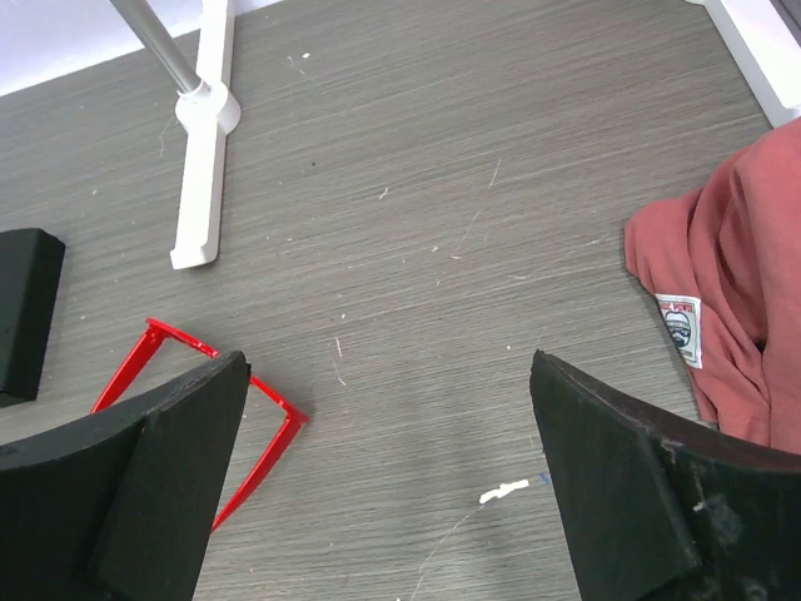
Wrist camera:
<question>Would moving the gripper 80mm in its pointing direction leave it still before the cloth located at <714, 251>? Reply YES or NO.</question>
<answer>YES.</answer>
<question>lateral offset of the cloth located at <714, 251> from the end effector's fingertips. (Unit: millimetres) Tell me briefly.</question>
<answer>Approximately 189mm to the right.</answer>
